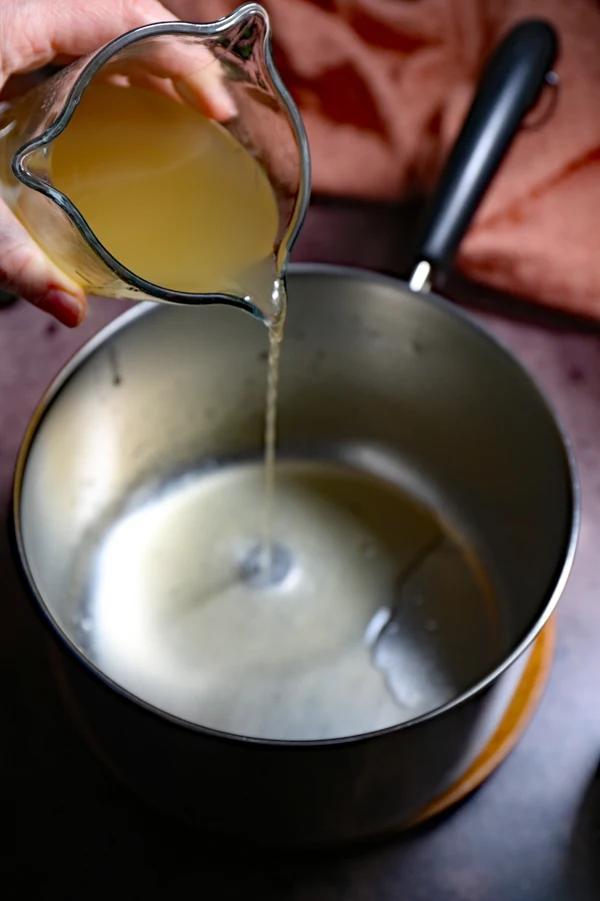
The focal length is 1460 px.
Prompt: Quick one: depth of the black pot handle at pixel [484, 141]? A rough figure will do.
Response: 51 cm

